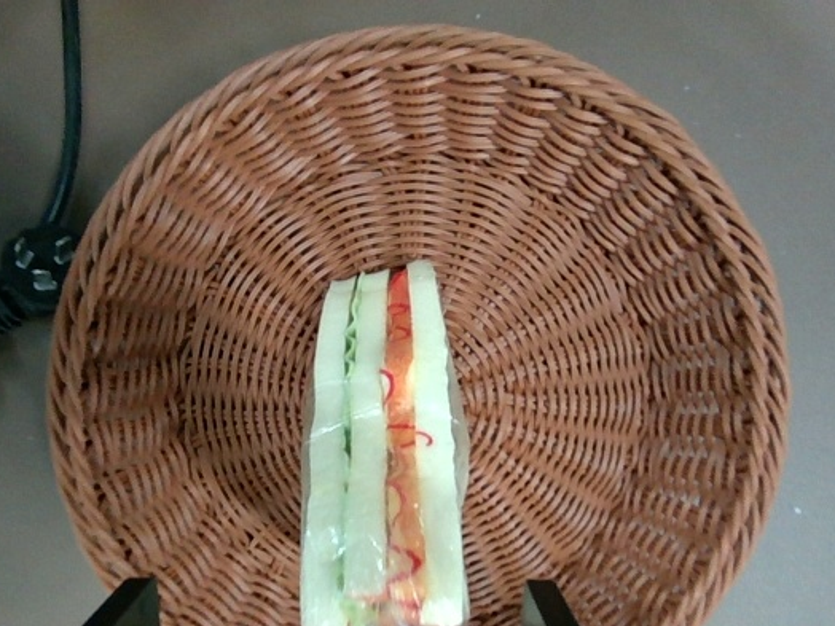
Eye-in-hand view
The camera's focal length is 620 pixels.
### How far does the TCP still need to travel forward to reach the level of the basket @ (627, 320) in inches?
5.1 in along the approach axis.

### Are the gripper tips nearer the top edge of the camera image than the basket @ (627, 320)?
No.

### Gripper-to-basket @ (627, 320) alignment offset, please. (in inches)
The offset is 4.7 in to the right and 2.5 in up.

